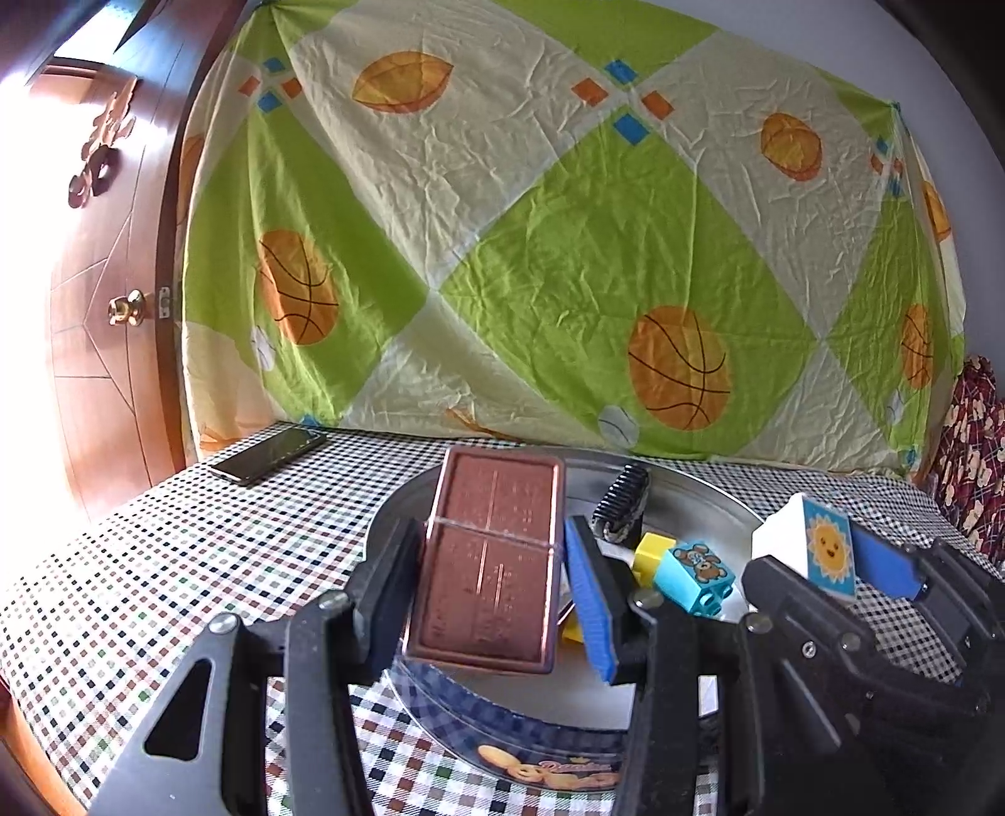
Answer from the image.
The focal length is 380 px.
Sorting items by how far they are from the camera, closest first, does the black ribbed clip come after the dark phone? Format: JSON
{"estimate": "no"}
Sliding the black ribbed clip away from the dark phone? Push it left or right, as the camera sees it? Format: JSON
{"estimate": "right"}
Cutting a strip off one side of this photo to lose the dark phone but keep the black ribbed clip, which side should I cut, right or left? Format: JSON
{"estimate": "left"}
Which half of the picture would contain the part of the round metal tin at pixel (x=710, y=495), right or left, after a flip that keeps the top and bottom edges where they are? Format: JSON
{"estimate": "left"}
